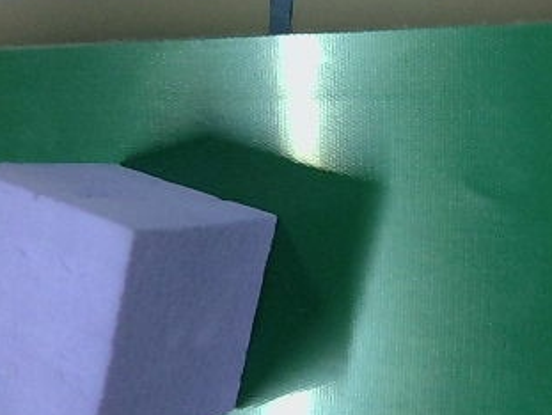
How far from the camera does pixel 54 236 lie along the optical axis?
19.3cm

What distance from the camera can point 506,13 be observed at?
0.264 meters

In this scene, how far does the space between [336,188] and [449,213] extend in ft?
0.108

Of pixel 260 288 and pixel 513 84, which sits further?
pixel 260 288

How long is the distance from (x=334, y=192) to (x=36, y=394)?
0.291 feet

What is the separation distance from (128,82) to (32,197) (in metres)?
0.072

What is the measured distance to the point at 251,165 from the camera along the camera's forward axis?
236 millimetres

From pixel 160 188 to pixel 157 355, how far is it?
54mm

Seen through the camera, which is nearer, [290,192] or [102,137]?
[290,192]

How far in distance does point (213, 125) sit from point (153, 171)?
0.026 metres

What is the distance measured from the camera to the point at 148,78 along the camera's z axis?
0.253 meters

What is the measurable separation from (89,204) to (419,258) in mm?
82

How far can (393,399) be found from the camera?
215 mm

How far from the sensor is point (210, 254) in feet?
0.688

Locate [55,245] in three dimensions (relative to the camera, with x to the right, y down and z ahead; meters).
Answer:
(-0.049, 0.009, 0.193)

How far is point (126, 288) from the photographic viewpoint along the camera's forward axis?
18.6cm

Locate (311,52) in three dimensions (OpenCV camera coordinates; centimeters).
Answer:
(1.0, -4.2, 22.4)

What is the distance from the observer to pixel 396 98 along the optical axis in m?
0.212

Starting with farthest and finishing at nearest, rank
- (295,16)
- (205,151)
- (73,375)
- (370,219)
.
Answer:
(295,16) → (205,151) → (370,219) → (73,375)

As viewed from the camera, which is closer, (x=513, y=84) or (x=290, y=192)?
(x=513, y=84)

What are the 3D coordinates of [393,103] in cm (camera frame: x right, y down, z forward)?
(3.1, -2.7, 21.2)

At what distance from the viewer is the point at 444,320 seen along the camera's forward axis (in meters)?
0.207

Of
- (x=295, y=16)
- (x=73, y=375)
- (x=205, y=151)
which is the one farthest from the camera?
(x=295, y=16)
